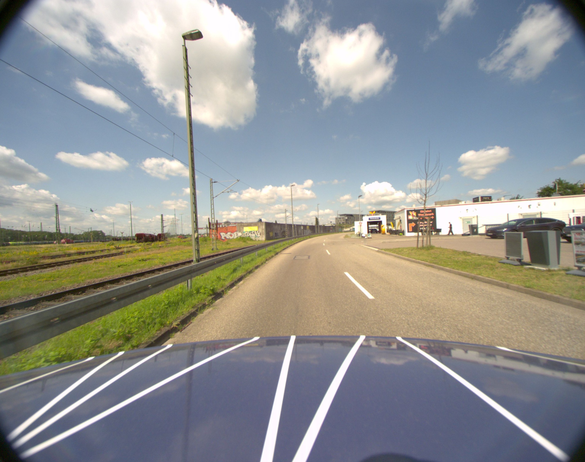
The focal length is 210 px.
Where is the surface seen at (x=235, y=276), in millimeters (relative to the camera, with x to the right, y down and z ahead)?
(-1984, 1491, 7053)

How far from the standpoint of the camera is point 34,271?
43.1 ft

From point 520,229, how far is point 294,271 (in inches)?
800

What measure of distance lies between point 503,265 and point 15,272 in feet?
87.5

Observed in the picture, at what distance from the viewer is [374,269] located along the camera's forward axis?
898 cm

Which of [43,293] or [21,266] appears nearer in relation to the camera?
[43,293]

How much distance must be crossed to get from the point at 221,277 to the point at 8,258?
104 feet

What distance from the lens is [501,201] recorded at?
93.2 ft

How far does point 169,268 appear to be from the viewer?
451 inches

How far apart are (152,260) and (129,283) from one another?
790 cm

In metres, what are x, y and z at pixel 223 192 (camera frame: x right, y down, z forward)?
(-7.27, -4.22, 21.25)

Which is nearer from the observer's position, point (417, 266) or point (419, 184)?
point (417, 266)

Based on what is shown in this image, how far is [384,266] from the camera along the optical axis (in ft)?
31.1

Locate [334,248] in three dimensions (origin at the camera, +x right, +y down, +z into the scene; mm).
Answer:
(3917, 1444, 19836)

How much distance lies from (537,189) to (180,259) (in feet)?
278

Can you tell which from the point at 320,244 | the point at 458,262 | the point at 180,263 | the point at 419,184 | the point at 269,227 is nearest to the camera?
the point at 458,262

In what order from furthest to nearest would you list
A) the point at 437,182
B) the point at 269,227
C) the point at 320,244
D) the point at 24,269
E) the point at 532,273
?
the point at 269,227 > the point at 320,244 > the point at 24,269 > the point at 437,182 > the point at 532,273

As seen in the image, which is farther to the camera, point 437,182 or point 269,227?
point 269,227

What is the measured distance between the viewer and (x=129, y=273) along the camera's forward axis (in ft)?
35.0

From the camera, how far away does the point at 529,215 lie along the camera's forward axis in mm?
27532

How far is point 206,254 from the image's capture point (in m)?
18.1

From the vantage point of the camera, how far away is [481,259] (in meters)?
9.42

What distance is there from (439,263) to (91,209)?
40.9 m
